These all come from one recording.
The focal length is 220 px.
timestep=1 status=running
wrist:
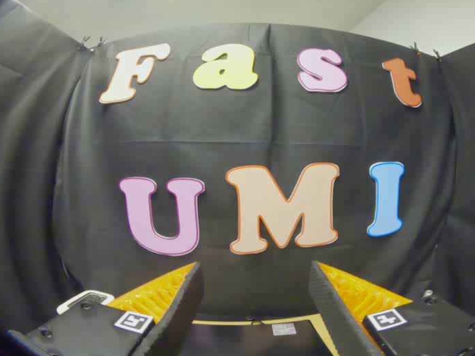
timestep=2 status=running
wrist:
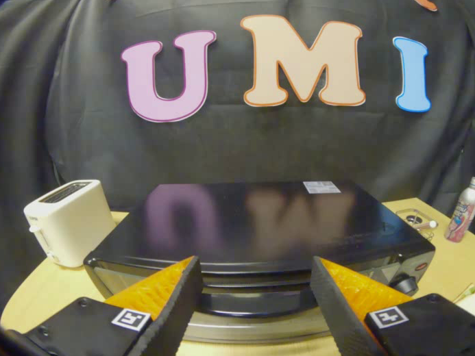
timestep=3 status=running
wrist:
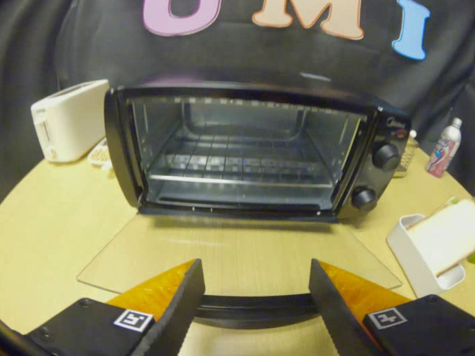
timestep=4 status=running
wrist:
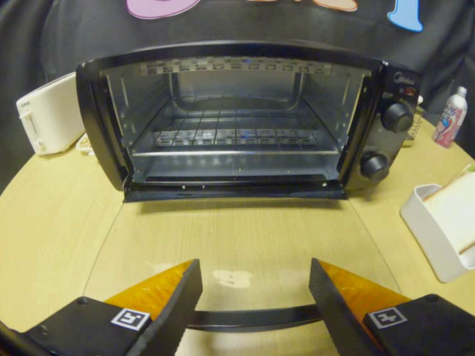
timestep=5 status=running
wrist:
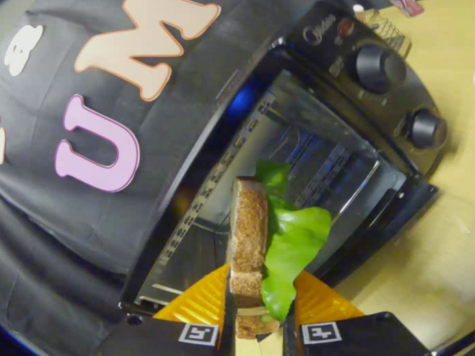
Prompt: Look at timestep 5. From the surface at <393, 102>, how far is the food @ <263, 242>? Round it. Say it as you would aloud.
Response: Five inches.

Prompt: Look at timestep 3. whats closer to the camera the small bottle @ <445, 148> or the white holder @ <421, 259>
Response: The white holder.

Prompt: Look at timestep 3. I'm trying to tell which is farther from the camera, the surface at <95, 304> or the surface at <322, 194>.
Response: The surface at <322, 194>.

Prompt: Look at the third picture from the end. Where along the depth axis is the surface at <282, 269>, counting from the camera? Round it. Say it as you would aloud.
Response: Ten inches.

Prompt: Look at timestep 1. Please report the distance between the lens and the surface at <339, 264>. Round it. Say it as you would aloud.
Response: Twenty-six inches.

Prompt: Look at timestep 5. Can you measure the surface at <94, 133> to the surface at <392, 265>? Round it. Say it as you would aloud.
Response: Twenty-nine inches.

